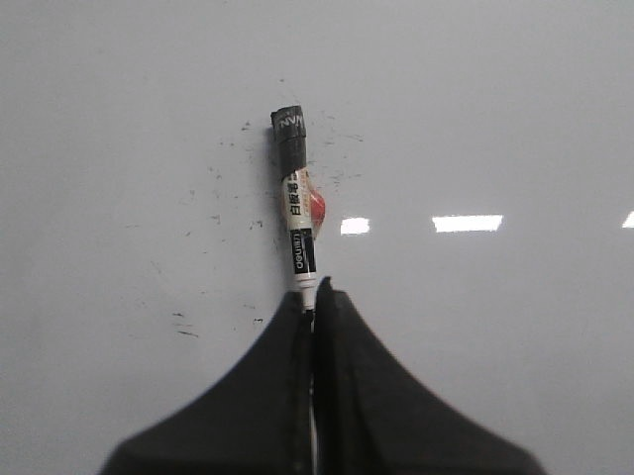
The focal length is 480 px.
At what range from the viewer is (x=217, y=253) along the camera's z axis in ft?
1.10

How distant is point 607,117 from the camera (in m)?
0.34

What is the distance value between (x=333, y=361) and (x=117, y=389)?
0.964ft

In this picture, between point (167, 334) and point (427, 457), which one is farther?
point (167, 334)

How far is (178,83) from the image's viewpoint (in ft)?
1.13

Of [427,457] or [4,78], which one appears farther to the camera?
[4,78]

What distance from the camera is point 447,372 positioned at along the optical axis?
33.2 cm

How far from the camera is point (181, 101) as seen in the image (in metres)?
0.34

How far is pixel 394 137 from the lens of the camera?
345 millimetres

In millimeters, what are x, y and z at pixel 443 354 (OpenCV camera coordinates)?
(86, 95, 333)

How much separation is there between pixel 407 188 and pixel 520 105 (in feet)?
0.33

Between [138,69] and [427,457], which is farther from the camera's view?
[138,69]

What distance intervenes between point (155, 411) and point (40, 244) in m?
0.14

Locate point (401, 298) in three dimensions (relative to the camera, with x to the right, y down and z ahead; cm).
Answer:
(5.8, 5.7, 33.6)

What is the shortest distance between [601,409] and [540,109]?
0.21 meters

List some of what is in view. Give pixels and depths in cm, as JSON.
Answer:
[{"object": "marker", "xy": [298, 224], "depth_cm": 23.6}]

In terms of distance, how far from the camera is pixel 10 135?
0.34 metres

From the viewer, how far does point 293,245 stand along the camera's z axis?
0.28 metres
